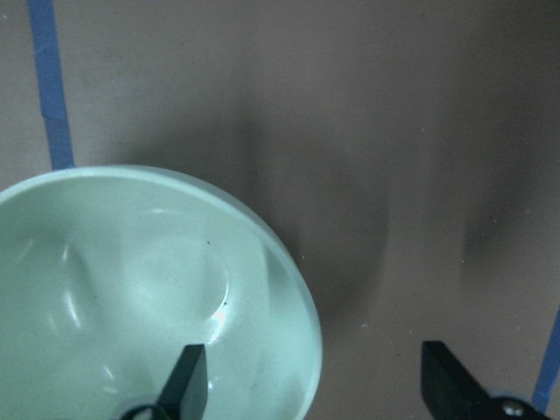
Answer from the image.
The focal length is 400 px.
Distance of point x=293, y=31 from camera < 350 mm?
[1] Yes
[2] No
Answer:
[1]
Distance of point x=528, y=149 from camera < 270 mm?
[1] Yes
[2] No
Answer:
[1]
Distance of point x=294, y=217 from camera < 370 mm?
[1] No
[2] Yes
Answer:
[2]
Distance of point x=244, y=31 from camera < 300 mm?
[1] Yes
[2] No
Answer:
[1]
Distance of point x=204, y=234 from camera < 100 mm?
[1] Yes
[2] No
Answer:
[2]
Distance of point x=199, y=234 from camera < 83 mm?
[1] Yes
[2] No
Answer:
[2]
